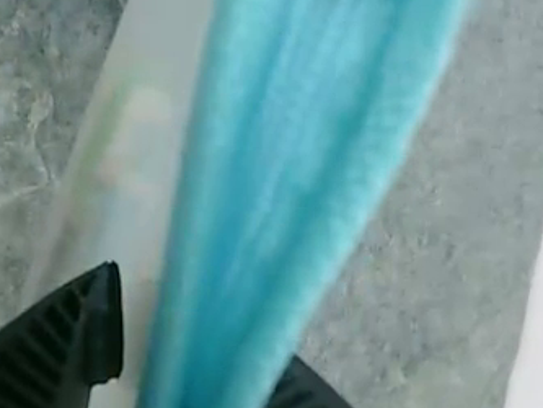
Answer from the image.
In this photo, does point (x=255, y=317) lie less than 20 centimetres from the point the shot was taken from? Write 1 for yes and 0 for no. 1
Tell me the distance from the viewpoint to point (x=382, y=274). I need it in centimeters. 43.5 centimetres
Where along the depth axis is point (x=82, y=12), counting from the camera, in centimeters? 27.3 centimetres
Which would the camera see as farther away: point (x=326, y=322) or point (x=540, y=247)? Point (x=540, y=247)
